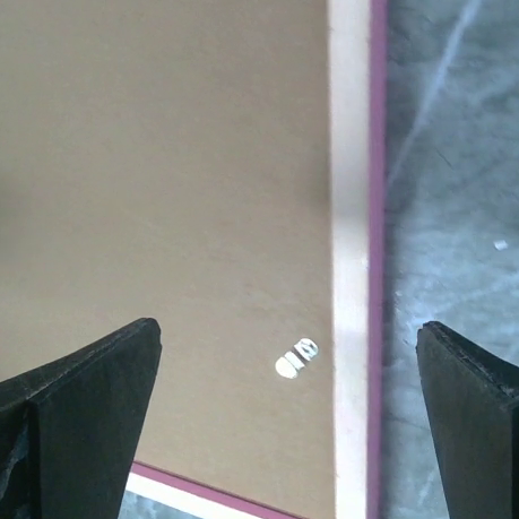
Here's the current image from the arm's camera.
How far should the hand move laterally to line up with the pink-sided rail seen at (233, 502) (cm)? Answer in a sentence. Measured sideways from the fingers, the position of the pink-sided rail seen at (233, 502) is 3.8 cm left.
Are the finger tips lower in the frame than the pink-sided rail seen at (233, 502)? No.
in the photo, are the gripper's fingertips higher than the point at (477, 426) Yes.
